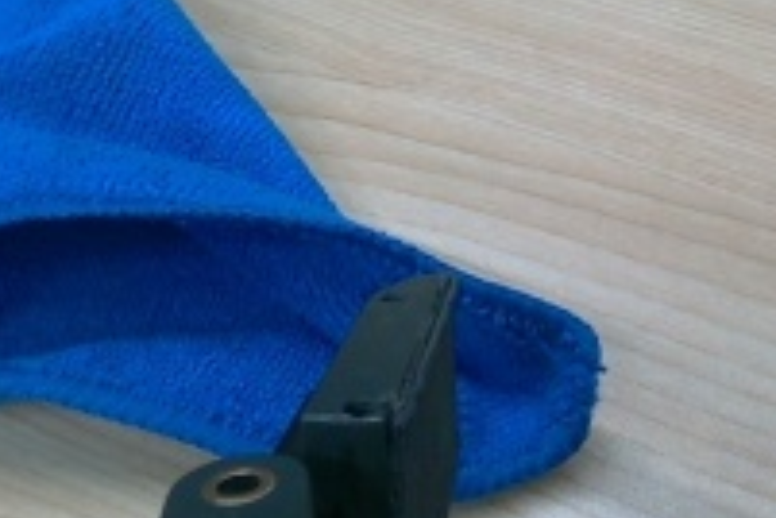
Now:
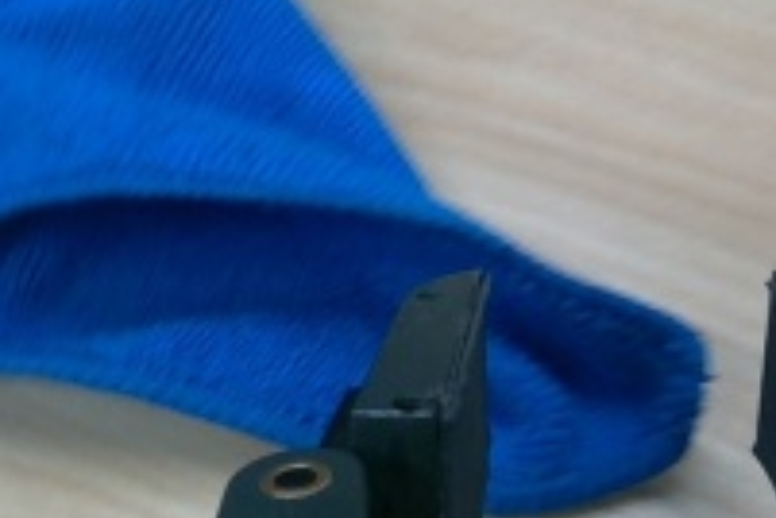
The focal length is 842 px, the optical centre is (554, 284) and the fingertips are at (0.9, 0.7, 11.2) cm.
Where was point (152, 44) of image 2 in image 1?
[67, 90]
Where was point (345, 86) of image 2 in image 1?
[257, 121]
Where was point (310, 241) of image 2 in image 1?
[223, 261]
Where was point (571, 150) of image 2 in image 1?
[477, 170]
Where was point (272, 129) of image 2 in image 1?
[186, 161]
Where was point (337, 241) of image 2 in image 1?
[250, 260]
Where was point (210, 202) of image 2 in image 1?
[126, 220]
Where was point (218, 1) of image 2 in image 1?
[129, 46]
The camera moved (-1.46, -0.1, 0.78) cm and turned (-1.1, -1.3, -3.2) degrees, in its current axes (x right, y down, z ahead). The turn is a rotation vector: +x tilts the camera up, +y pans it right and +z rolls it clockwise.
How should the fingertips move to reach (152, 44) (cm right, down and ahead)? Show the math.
In image 1: (67, 90)
Lens distortion: small
With the camera's turn undone = (67, 90) rotated by (1.1, 1.3, 3.2) degrees = (102, 49)
Shift in x = 102 - 152 = -50 px
Pixels from centre = 102 - 554 = -452 px
Depth = (focal length * move right - pixels from centre * move ahead) / shift = (842 * (-1.46) - (-452) * 0.78) / (-50) = (-1229.32 - (-352.56)) / (-50) = -876.76 / (-50) = 17.5 cm
Right of the camera = (x - centre x) * depth / focal length = (152 - 554) * 17.5 / 842 = -8.4 cm
Down from the camera = (y - centre y) * depth / focal length = (44 - 284) * 17.5 / 842 = -5.0 cm
Offset = (right, down, depth) - fingertips = (-8.4, -5.0, 17.5) - (0.9, 0.7, 11.2) = (-9.3, -5.7, 6.3) cm
Between the fingers? no
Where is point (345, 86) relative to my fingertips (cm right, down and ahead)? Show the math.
In image 1: (257, 121)
Lens distortion: small
With the camera's turn undone = (257, 121) rotated by (1.1, 1.3, 3.2) degrees = (287, 90)
Shift in x = 287 - 345 = -58 px
Pixels from centre = 287 - 554 = -267 px
Depth = (focal length * move right - pixels from centre * move ahead) / shift = (842 * (-1.46) - (-267) * 0.78) / (-58) = (-1229.32 - (-208.26)) / (-58) = -1021.06 / (-58) = 17.6 cm
Right of the camera = (x - centre x) * depth / focal length = (345 - 554) * 17.6 / 842 = -4.4 cm
Down from the camera = (y - centre y) * depth / focal length = (86 - 284) * 17.6 / 842 = -4.1 cm
Offset = (right, down, depth) - fingertips = (-4.4, -4.1, 17.6) - (0.9, 0.7, 11.2) = (-5.3, -4.8, 6.4) cm
Between the fingers? no
